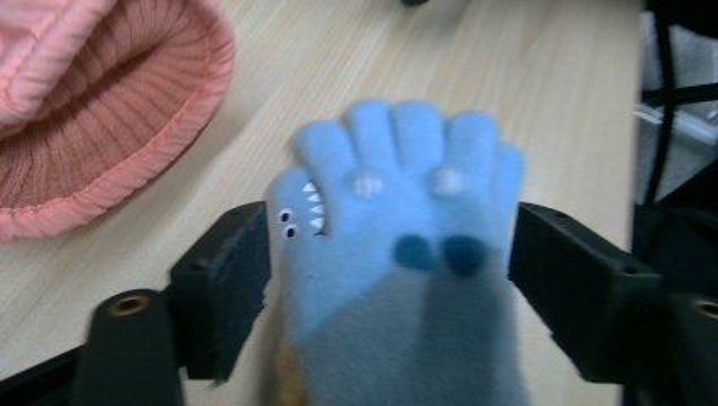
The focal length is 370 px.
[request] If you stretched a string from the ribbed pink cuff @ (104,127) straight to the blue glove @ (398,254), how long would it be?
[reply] 9.6 cm
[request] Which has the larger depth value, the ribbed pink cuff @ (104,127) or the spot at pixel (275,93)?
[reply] the spot at pixel (275,93)
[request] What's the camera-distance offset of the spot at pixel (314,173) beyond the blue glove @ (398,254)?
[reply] 2.2 cm
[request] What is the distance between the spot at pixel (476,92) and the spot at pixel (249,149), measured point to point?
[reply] 11.1 cm
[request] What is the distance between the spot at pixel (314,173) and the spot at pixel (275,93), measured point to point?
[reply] 5.4 cm
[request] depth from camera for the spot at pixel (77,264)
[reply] 11.5 cm
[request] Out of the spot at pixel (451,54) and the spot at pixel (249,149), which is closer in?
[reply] the spot at pixel (249,149)
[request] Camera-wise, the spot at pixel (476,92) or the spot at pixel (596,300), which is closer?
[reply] the spot at pixel (596,300)
